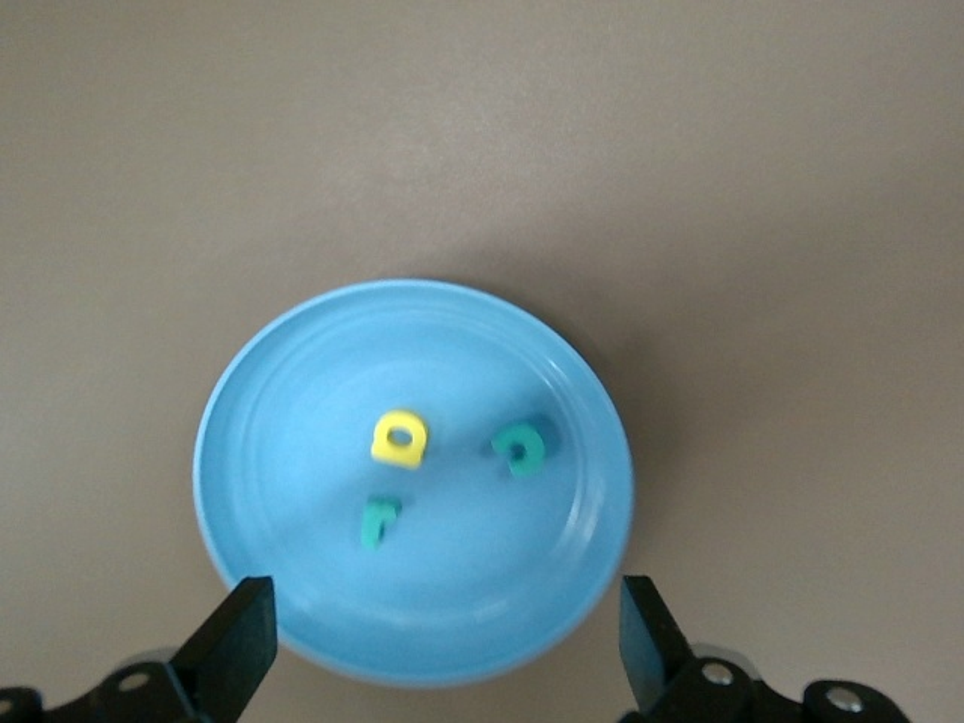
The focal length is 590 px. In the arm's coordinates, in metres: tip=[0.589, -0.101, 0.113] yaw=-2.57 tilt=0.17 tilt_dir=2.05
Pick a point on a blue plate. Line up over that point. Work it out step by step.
Blue plate: pixel (493, 561)
Spot straight below the gripper: (468, 437)
Offset right in the picture ≈ 0.010 m
Offset up in the picture ≈ -0.065 m
Picture right, in the arm's axes = (cos(yaw), sin(yaw)) = (cos(-2.57), sin(-2.57)) = (-0.841, -0.541)
Picture up, in the arm's axes = (-sin(yaw), cos(yaw)) = (0.541, -0.841)
Move = offset right × picture right + offset up × picture up = 0.010 × (-0.841, -0.541) + (-0.065) × (0.541, -0.841) = (-0.044, 0.049) m
Target = tip + move = (0.589, -0.101) + (-0.044, 0.049) = (0.545, -0.052) m
Length of the move = √((-0.044)² + 0.049²) = 0.066 m
Lined up already (within 0.02 m)? 0.066 ≥ 0.02, so no
